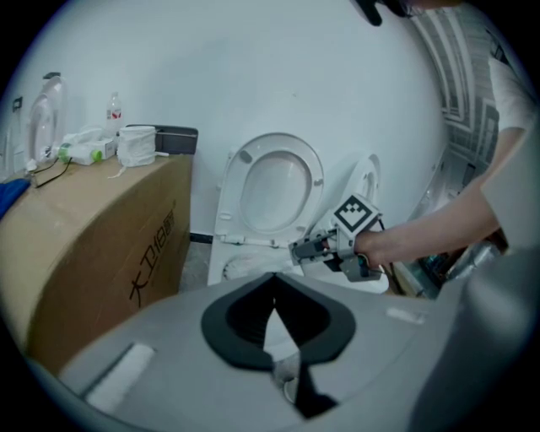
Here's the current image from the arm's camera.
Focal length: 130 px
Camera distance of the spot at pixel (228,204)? Looks like 39.5 cm.
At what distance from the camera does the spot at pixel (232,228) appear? About 44.5 cm.
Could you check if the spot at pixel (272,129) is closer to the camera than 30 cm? no
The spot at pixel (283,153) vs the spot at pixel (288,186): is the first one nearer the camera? yes
